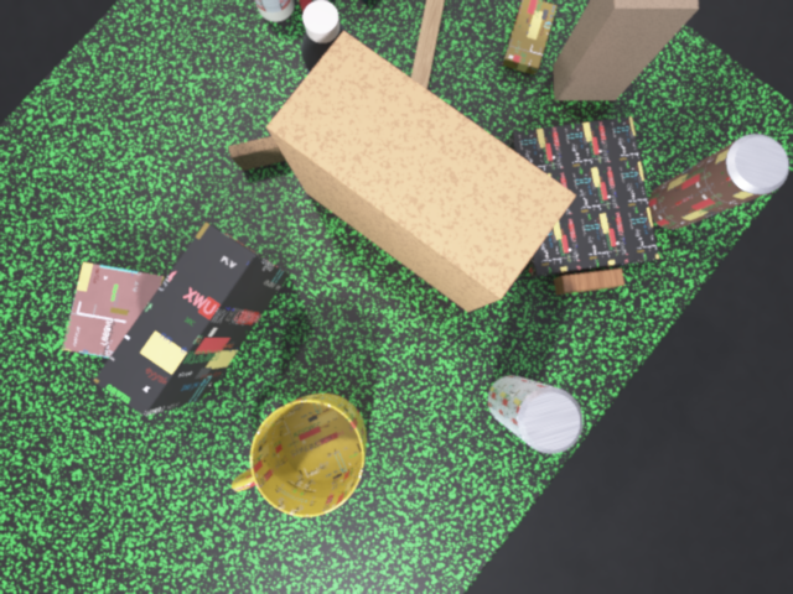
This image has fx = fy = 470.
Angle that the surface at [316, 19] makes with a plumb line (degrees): 90°
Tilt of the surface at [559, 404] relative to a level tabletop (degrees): 0°
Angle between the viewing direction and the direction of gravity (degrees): 5°
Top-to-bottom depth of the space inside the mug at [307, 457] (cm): 9 cm
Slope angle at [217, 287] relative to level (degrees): 0°
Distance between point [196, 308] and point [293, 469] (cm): 21 cm
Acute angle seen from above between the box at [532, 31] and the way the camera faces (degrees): 18°
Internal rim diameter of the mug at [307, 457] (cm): 10 cm
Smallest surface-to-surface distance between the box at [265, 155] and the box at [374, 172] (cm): 4 cm
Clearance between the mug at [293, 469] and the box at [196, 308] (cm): 8 cm
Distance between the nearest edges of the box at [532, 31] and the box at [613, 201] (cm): 7 cm
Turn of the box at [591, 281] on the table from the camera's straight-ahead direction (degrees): 83°
